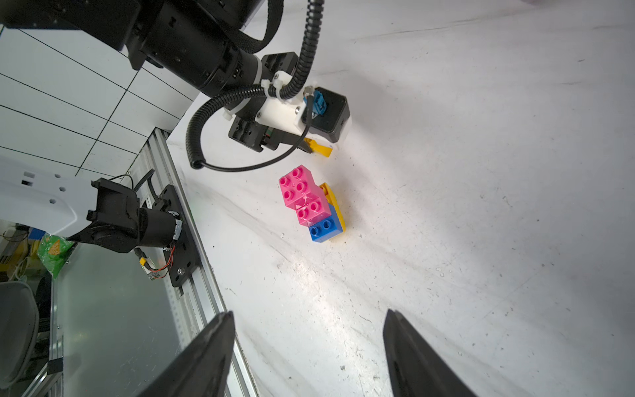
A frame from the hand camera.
**Report fingertip-to-blue brick near (327,228) range.**
14.8cm

